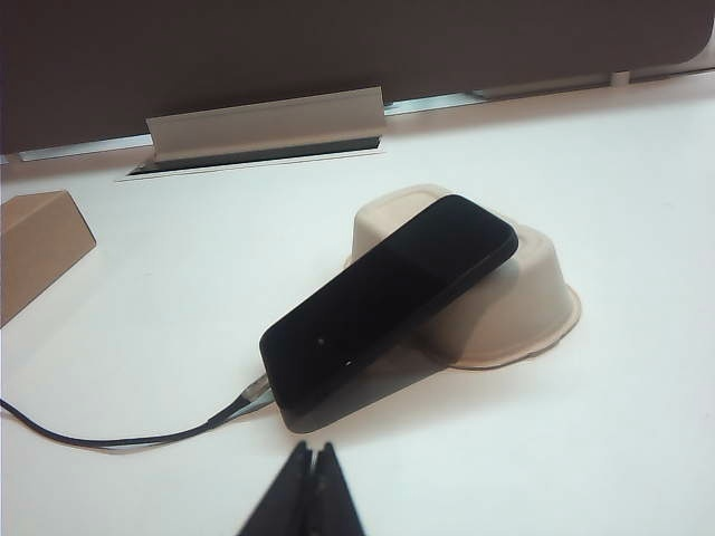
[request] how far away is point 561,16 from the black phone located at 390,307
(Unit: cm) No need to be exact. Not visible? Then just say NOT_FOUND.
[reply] 55 cm or so.
